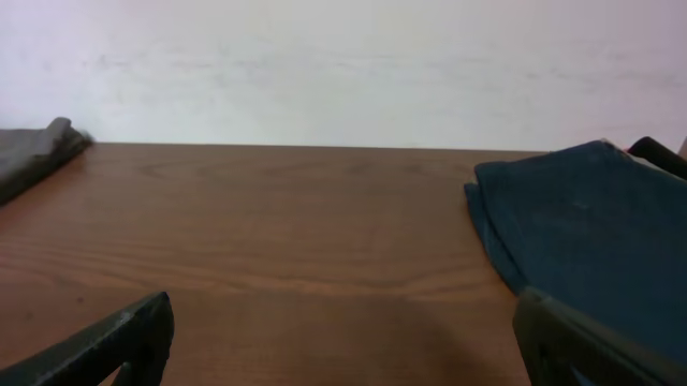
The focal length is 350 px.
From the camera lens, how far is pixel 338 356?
0.891 feet

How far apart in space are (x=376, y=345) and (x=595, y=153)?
1.290 feet

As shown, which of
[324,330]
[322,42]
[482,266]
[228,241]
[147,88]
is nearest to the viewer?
[324,330]

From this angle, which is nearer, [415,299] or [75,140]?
[415,299]

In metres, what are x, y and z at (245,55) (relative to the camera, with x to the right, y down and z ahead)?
(-0.147, -0.211, 0.536)

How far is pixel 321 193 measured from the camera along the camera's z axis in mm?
481

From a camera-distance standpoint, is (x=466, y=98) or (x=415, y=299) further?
(x=466, y=98)

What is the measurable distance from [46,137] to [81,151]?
5.9 centimetres

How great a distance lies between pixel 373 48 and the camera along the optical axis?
20.55 inches

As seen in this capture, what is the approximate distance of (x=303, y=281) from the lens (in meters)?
0.340

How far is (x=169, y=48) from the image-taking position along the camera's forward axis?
0.537 m

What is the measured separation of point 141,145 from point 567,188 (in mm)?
664

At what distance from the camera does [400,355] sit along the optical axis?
271 millimetres

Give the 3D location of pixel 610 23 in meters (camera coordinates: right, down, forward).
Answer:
(0.385, -0.241, 0.492)

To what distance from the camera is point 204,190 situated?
48.7 centimetres

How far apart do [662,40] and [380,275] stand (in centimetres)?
54.4

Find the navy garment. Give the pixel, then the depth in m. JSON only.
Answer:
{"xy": [585, 231], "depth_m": 0.360}

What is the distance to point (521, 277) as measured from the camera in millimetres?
330
